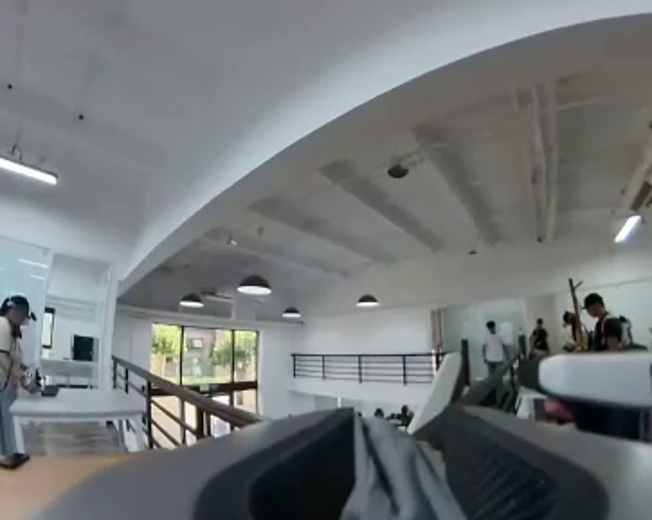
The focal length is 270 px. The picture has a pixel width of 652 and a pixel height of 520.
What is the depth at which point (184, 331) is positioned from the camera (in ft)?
24.047

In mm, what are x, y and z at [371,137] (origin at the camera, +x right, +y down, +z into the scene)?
(181, -533, 1114)

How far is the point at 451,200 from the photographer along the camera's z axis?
4.317 m

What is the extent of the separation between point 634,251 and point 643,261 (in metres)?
0.314

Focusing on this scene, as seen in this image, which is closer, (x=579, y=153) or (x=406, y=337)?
(x=579, y=153)

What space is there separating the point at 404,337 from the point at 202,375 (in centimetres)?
576.3

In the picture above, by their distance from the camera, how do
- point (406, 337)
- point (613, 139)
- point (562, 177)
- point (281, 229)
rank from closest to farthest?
point (613, 139) < point (562, 177) < point (281, 229) < point (406, 337)

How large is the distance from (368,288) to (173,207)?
545.9 cm

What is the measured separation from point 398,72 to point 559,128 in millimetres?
2781

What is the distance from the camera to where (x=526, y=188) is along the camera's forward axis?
3.448 m

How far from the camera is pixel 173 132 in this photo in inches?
124.22

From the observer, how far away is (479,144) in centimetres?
284.6

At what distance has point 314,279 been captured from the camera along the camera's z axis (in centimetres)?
800.2

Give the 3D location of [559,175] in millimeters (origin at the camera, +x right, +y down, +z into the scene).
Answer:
(3273, -1311, 2915)

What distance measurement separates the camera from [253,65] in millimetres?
2251

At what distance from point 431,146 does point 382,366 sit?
5582 millimetres

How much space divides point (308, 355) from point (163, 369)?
13.369 feet

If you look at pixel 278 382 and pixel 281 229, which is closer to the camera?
pixel 281 229

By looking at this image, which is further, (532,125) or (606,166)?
(606,166)

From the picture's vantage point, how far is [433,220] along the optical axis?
5.162 m

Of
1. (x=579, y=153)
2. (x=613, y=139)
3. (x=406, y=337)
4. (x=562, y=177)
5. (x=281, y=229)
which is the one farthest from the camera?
(x=406, y=337)

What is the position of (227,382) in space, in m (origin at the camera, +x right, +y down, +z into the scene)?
(-3.062, 3.597, 7.809)

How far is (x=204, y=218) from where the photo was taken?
2012 mm
